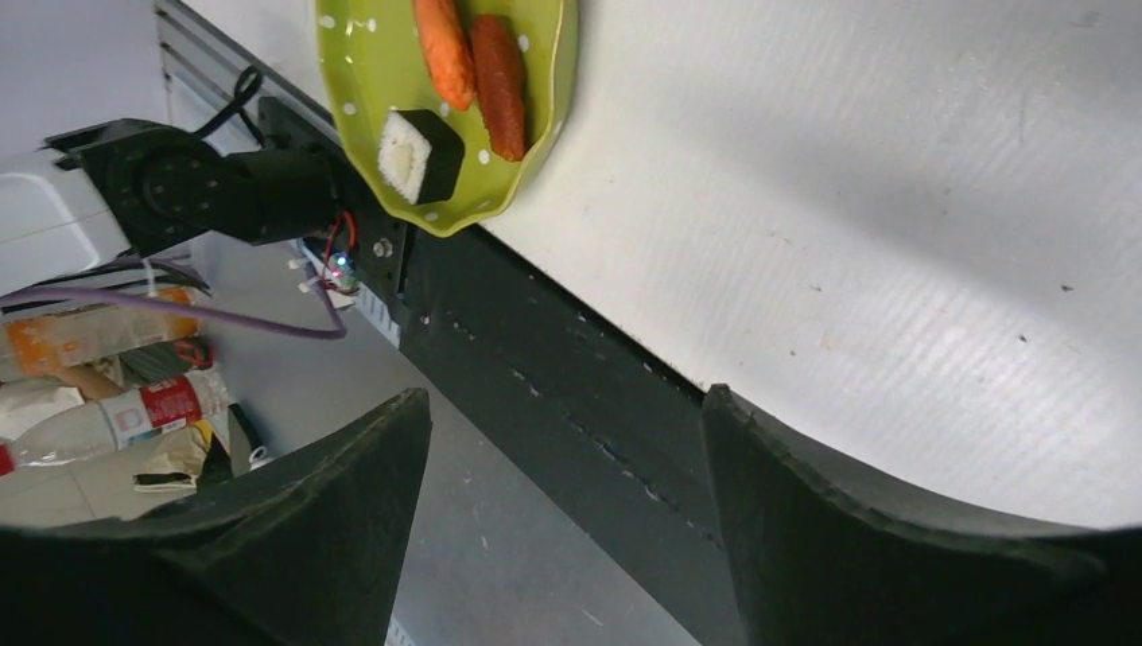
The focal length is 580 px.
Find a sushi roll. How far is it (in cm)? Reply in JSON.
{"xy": [422, 144], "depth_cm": 29.8}
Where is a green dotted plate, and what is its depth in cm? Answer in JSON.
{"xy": [375, 70], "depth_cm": 34.3}
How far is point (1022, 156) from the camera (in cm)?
17.2
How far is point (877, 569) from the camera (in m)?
0.07
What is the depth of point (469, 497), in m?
0.43
